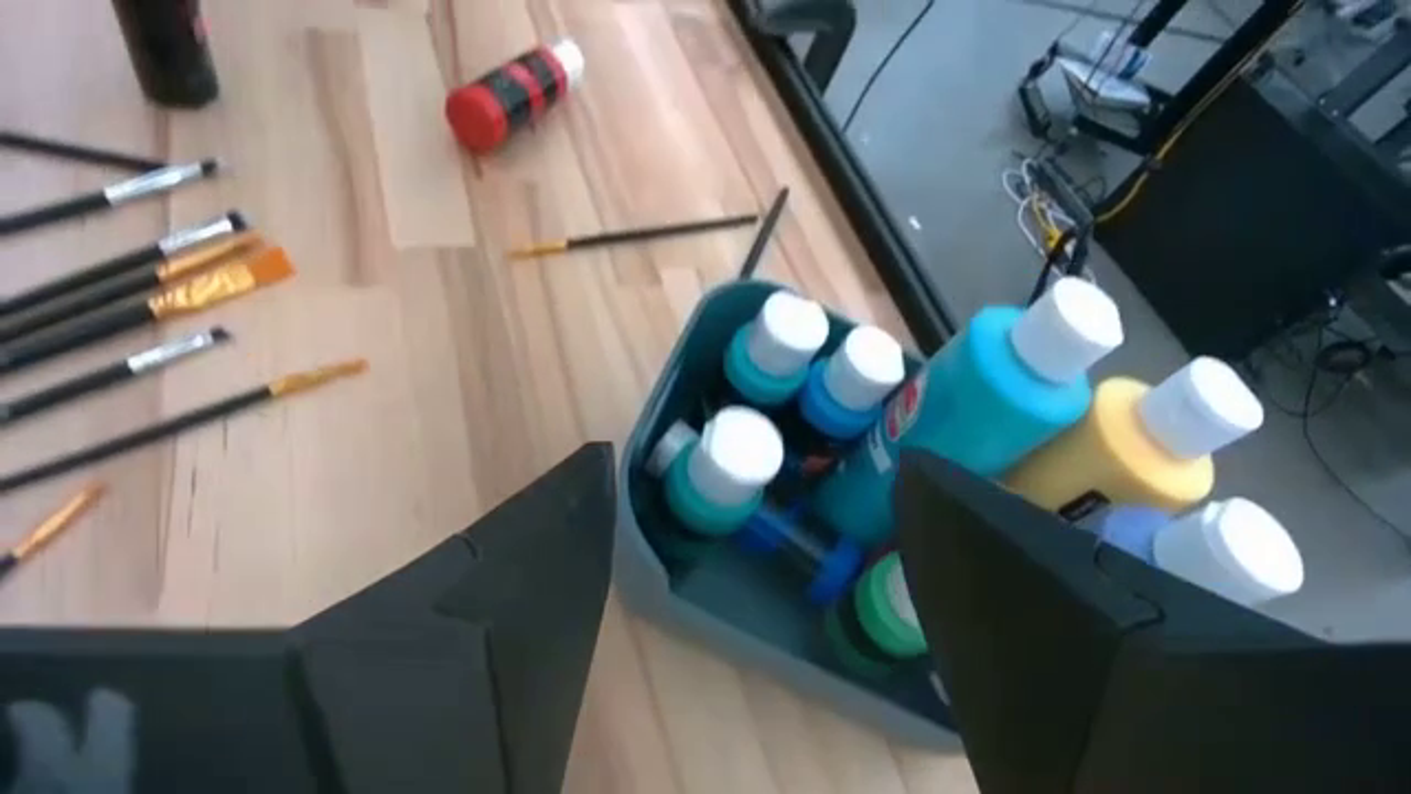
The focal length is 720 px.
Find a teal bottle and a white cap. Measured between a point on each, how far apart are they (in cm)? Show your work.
Teal bottle: pixel (997, 395), depth ≈ 23.4 cm
White cap: pixel (1065, 331), depth ≈ 21.9 cm
Gap across the image ≈ 2.5 cm
Depth gap = 23.4 - 21.9 = 1.5 cm
Straight-line distance = sqrt(gap across the image^2 + depth gap^2) = sqrt(2.5^2 + 1.5^2) = 2.9 cm
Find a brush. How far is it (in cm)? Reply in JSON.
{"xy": [300, 382], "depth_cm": 29.7}
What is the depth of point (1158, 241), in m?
2.125
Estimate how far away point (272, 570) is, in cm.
25.7
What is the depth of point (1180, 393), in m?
0.224
